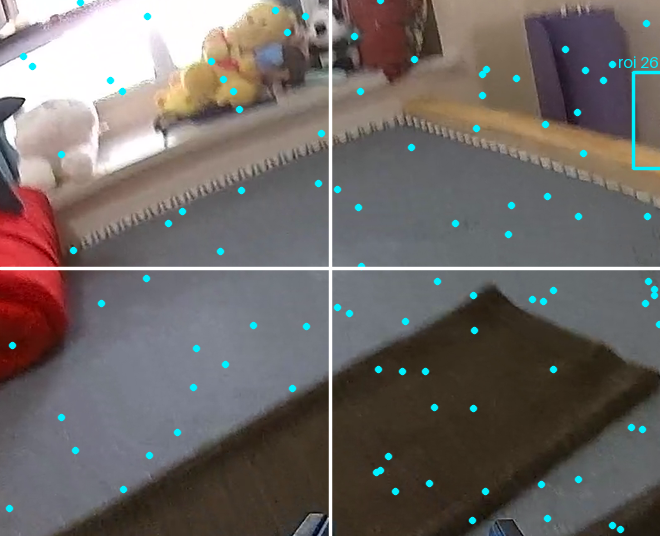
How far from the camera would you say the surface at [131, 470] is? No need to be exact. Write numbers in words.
sixty-two centimetres
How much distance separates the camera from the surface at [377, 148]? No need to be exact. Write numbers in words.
one hundred forty-three centimetres
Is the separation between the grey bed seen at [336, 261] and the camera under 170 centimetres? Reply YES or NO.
YES
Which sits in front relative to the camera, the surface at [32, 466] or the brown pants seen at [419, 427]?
the brown pants seen at [419, 427]
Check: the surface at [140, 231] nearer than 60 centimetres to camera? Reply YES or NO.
NO
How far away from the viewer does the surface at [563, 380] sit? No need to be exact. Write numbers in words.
fifty-two centimetres
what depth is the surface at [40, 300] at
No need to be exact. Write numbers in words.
ninety-one centimetres
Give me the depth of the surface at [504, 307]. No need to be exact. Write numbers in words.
sixty-four centimetres
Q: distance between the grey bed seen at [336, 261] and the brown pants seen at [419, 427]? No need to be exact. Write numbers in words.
forty-four centimetres
